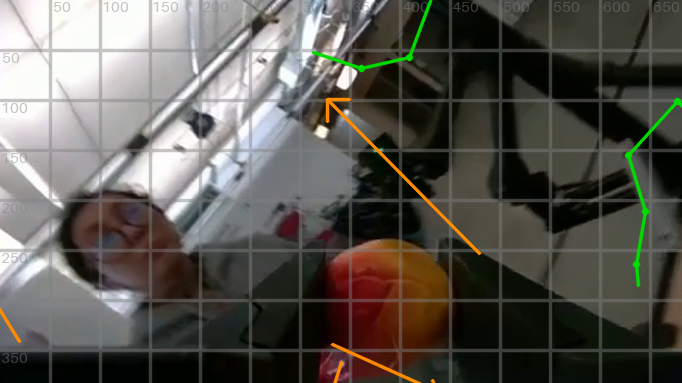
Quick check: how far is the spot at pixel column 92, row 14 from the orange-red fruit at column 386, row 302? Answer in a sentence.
The distance from the spot at pixel column 92, row 14 to the orange-red fruit at column 386, row 302 is 11.1 ft.
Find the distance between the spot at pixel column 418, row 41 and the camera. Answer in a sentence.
From the viewpoint of this photo, the spot at pixel column 418, row 41 is 16.3 ft away.
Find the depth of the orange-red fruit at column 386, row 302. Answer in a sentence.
The depth at the orange-red fruit at column 386, row 302 is 0.3 ft.
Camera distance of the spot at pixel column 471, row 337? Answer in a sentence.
Judging by eye, the spot at pixel column 471, row 337 is 0.3 ft from the camera.
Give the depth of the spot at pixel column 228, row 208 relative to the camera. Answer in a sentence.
The z-distance from the camera to the spot at pixel column 228, row 208 is 16.2 ft.
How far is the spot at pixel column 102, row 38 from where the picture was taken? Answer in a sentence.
From the viewpoint of this photo, the spot at pixel column 102, row 38 is 9.8 ft away.
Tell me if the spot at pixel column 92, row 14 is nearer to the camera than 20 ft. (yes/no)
Yes.
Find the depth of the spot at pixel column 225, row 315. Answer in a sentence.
The estimated depth of the spot at pixel column 225, row 315 from the camera is 0.2 ft.
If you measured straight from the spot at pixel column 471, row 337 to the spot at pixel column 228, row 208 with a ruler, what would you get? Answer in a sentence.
The straight-line distance between the spot at pixel column 471, row 337 and the spot at pixel column 228, row 208 is 16.5 ft.
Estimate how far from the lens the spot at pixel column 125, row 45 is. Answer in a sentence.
The depth at the spot at pixel column 125, row 45 is 10.5 ft.
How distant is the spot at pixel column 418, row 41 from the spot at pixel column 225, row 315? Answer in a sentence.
From the spot at pixel column 225, row 315 to the spot at pixel column 418, row 41 it is 17.3 ft.
